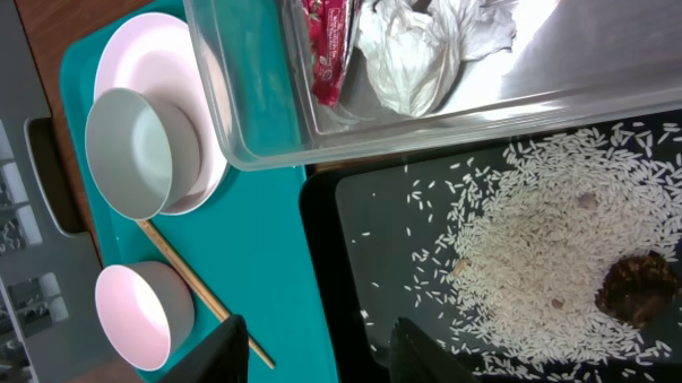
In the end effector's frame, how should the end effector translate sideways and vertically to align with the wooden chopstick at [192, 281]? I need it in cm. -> left 13.3 and down 16.8
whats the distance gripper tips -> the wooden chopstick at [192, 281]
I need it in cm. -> 32.6
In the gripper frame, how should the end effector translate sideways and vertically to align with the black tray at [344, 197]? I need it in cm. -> right 2.1 and down 4.7
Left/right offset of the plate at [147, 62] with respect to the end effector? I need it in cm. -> left 16.9
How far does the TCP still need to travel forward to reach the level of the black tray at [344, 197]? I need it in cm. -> 19.7
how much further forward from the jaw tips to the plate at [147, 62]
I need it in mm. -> 311
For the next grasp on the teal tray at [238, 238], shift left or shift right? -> left
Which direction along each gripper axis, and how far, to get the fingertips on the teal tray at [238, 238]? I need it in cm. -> left 7.8, down 11.0 and forward 23.7
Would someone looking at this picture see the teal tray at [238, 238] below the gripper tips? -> no
